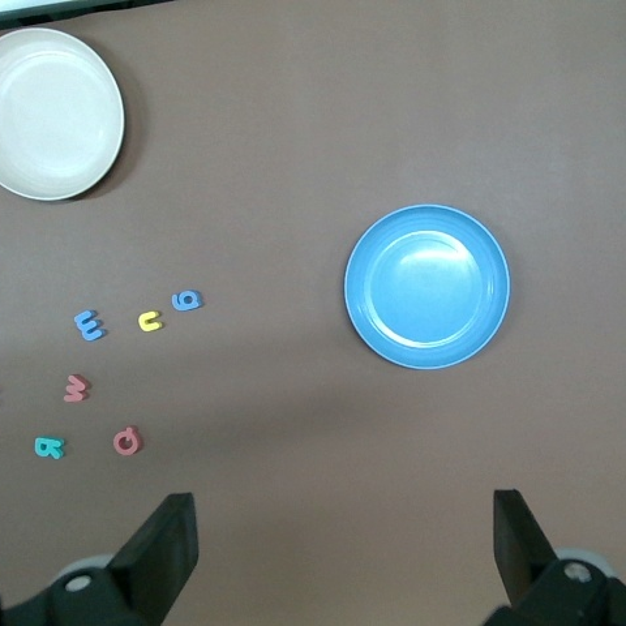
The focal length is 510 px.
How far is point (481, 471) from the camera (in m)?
0.647
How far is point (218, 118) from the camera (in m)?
0.614
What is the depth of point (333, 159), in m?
0.615
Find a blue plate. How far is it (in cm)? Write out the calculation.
Position in the image: (427, 279)
Opposite edges: (344, 286), (509, 286)
Size in the image = 509 − 344 = 165 px
True size ≈ 19.6 cm
Distance = focal length × true size ÷ size in the image = 510 × 19.6 ÷ 165 = 60.6 cm
